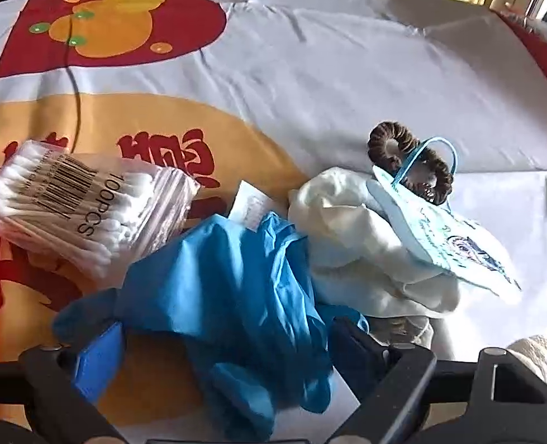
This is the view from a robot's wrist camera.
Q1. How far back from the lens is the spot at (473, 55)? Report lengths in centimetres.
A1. 46.8

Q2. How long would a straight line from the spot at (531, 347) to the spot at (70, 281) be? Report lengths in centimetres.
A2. 19.8

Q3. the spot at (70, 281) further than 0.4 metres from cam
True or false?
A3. false

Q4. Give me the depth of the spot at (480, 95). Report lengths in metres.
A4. 0.417

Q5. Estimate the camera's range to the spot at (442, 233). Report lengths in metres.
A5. 0.212

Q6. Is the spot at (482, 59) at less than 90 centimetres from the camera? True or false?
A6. true

